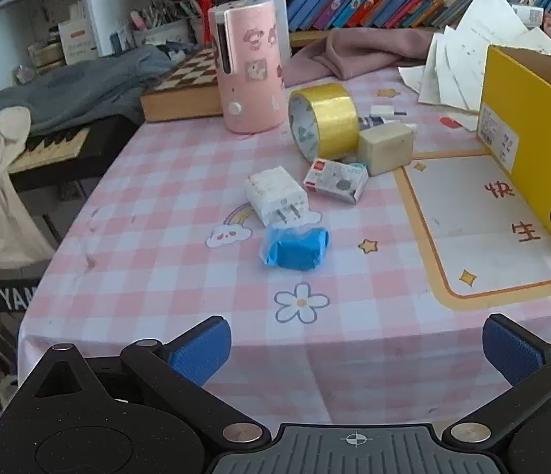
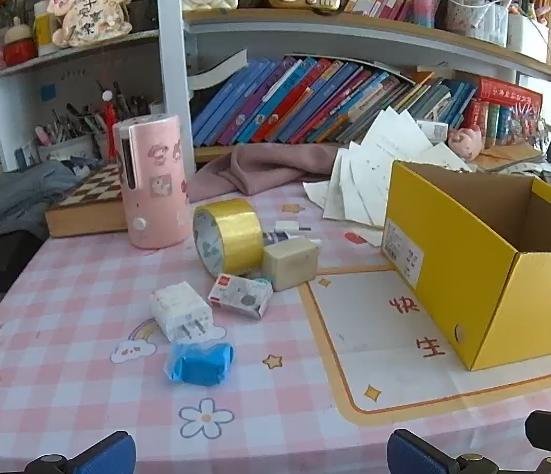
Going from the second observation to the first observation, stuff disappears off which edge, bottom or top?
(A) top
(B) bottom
A
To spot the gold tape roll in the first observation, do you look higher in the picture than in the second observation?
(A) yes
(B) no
A
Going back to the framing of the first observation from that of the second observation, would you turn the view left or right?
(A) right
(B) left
B
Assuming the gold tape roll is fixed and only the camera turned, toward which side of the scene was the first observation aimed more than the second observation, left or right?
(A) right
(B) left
B
